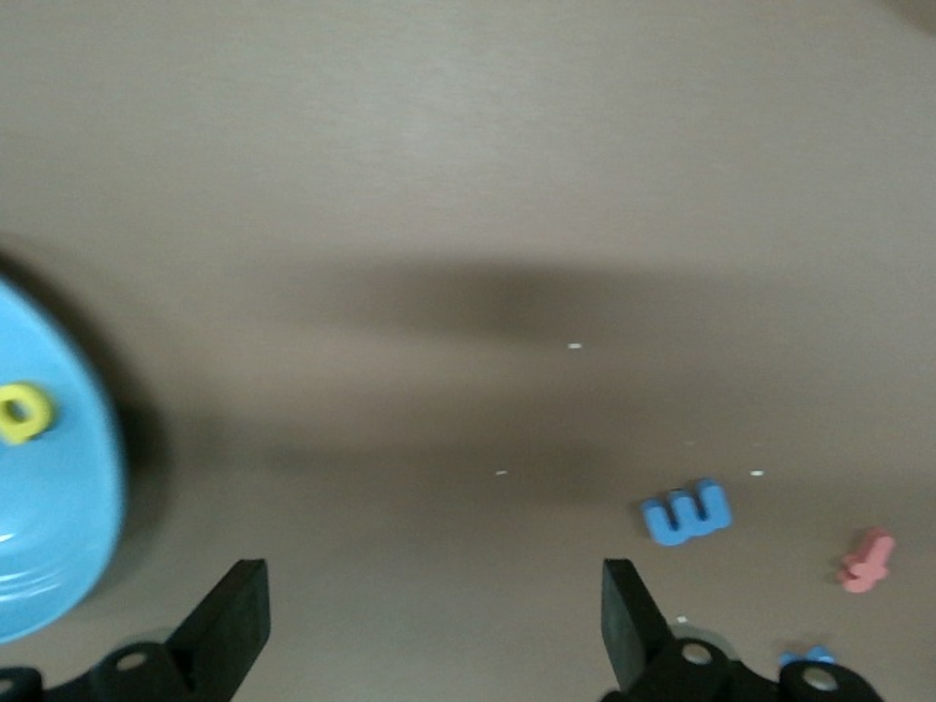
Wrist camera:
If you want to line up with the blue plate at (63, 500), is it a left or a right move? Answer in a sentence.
With the gripper as reference, the blue plate at (63, 500) sits to the left.
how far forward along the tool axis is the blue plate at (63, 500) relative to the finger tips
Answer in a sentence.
The fingertips would come level with the blue plate at (63, 500) after a forward move of 88 millimeters.
